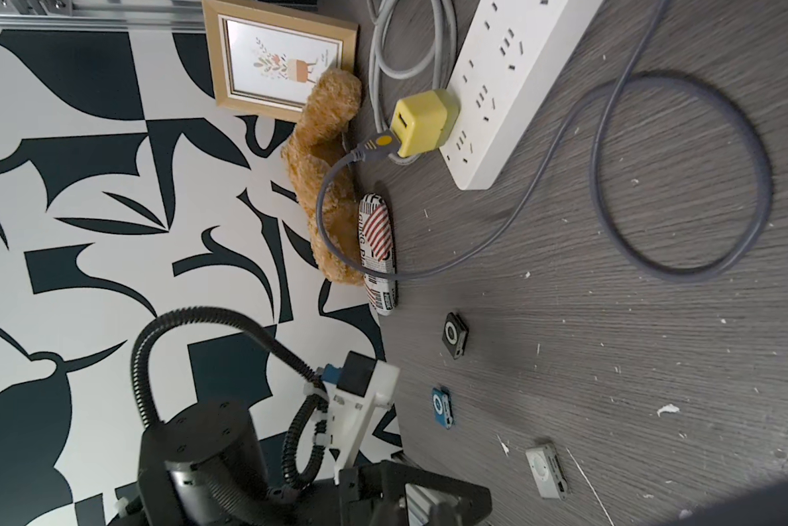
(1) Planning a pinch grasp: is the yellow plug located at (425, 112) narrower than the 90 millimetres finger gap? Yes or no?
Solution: yes
